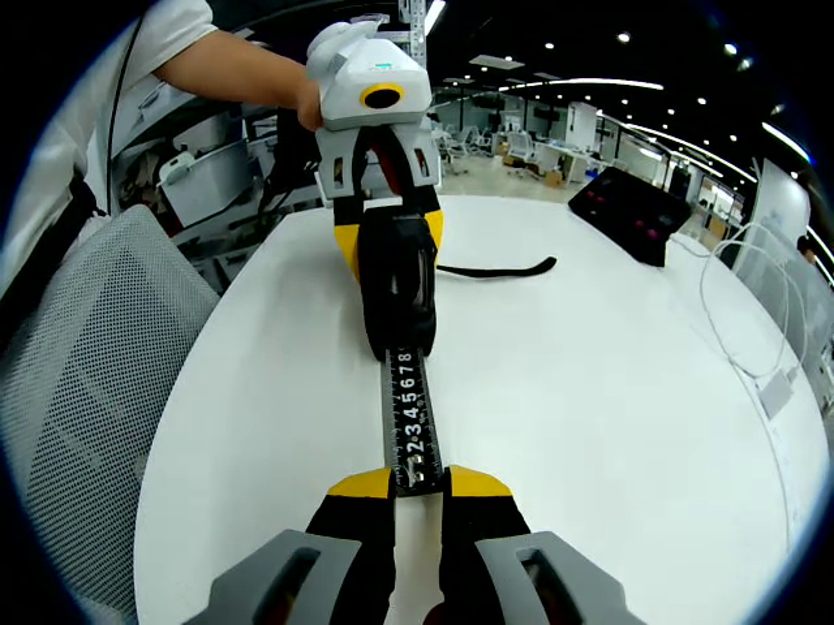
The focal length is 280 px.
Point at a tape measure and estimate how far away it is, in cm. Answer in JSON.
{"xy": [412, 449], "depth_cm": 12.3}
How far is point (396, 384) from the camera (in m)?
0.154
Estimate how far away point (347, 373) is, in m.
0.179
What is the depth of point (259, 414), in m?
0.153
